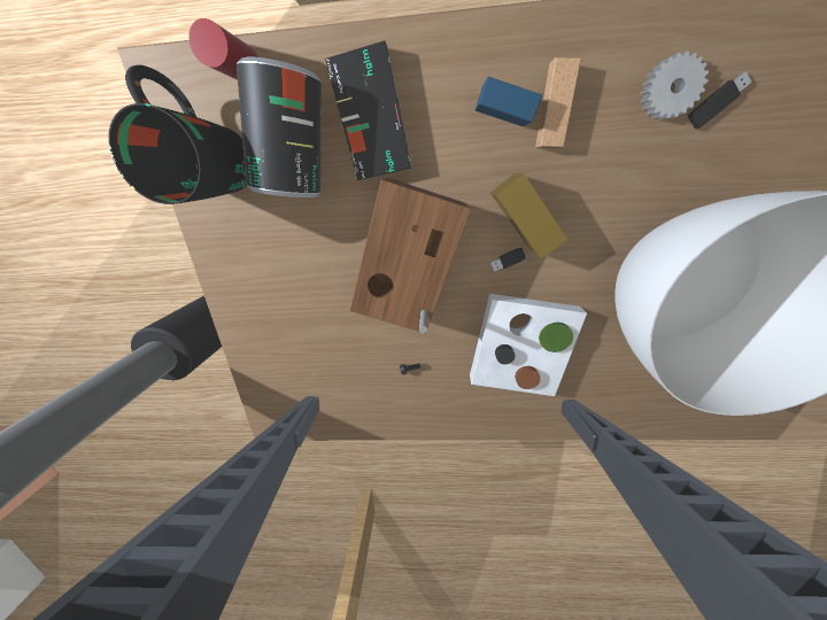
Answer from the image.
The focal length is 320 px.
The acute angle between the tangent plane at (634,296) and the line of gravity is 7 degrees.
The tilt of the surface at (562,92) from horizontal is 0 degrees.
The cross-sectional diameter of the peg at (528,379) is 0.032 meters.
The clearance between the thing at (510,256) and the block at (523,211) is 0.007 meters.
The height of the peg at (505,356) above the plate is 0.011 meters.
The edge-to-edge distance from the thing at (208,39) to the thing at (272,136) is 0.005 meters.
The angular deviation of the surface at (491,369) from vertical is 90 degrees.
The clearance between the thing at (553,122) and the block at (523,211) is 0.032 meters.
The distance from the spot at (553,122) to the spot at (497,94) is 0.066 meters.
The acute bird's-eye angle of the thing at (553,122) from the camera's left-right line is 88 degrees.
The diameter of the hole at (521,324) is 0.032 meters.
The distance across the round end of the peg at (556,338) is 0.041 meters.
